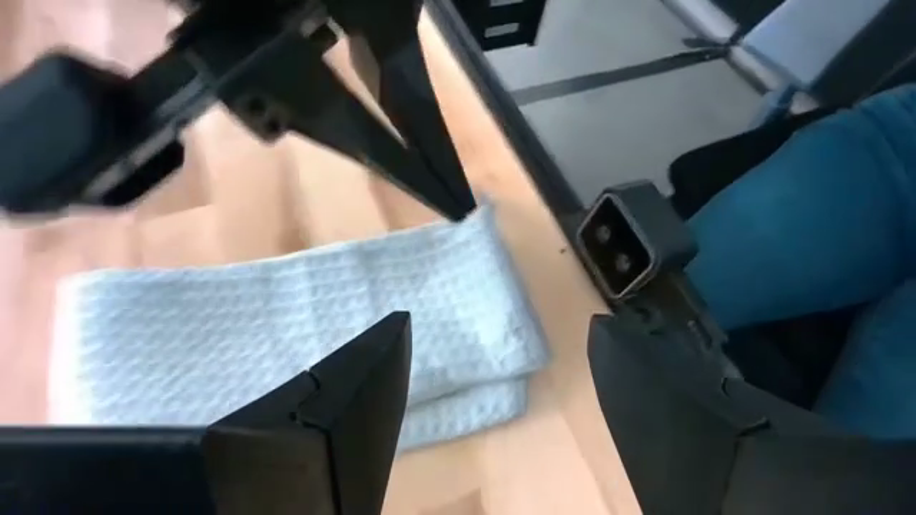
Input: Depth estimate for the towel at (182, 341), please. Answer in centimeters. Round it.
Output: 21
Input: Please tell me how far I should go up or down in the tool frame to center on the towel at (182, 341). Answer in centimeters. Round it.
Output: 5 down
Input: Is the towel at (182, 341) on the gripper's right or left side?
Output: left
